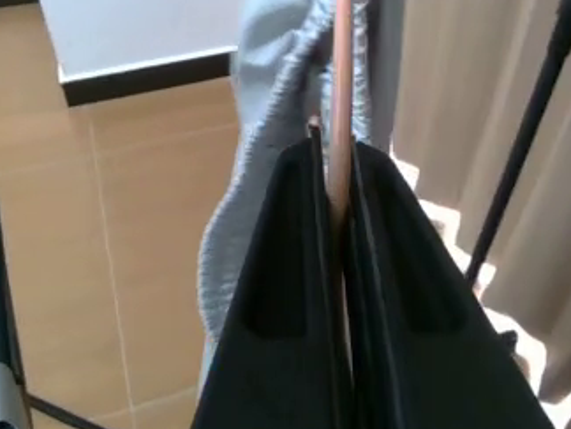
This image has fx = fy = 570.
[request] Depth to the surface at (196, 7), please.
[reply] 184.5 centimetres.
[request] Range to the surface at (185, 380)?
[reply] 119.0 centimetres.
[request] Where along the depth axis is the surface at (538, 327), counting from the camera?
[reply] 112.5 centimetres.
[request] What depth does the camera see the surface at (67, 122) at?
[reply] 178.2 centimetres.
[request] What is the distance between the camera and the surface at (194, 126)?
[reply] 173.2 centimetres.
[request] How far is the surface at (483, 140) from where the picture was taken?
[reply] 113.3 centimetres.
[request] Tell me the distance between the camera and the surface at (541, 315).
[reply] 110.4 centimetres.
